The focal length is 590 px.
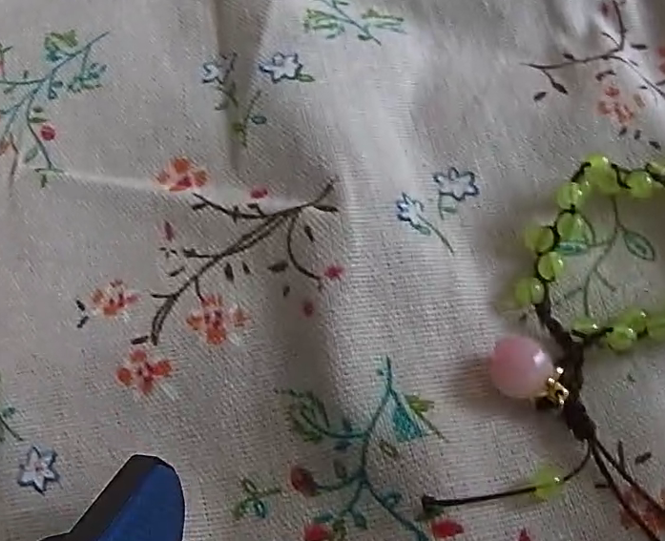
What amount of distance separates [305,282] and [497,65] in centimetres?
7.0

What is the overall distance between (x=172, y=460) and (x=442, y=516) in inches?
2.07

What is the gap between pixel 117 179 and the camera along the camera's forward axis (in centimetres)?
15.7

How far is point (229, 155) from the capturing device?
0.15 m

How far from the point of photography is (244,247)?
144mm

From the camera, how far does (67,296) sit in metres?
0.15

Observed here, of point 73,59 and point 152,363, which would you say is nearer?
point 152,363

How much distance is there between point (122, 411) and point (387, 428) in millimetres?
54

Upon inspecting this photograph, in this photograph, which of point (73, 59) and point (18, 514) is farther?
point (73, 59)

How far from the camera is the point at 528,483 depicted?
11.7cm

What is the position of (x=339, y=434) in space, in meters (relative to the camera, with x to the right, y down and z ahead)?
(0.001, 0.030, 0.126)

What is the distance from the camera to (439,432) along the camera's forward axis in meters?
0.12

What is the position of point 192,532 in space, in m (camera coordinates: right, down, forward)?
(-0.028, 0.049, 0.124)

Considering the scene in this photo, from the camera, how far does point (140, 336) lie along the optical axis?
0.462 feet

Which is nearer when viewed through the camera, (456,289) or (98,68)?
(456,289)

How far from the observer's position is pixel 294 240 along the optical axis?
14.2 cm

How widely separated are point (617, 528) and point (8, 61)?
19.4cm

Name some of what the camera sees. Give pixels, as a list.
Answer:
- green bracelet (650, 254)
